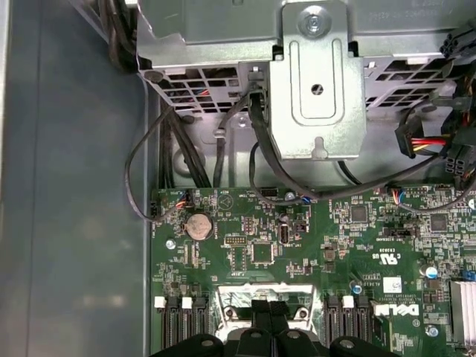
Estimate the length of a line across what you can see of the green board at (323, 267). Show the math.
True size ≈ 23.3 cm
Edge pixels: (152, 255), (459, 277)
Size in pixels = sqrt((459 - 152)^2 + (277 - 255)^2) = 308 px
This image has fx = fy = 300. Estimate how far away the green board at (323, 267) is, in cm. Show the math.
Depth = focal length * true size / size in pixels = 300 * 23.3 / 308 = 22.7 cm
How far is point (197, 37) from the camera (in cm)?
15.8
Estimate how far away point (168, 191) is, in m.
0.237
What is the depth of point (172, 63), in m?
0.161
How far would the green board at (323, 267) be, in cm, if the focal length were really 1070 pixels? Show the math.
Depth = focal length * true size / size in pixels = 1070 * 23.3 / 308 = 80.9 cm
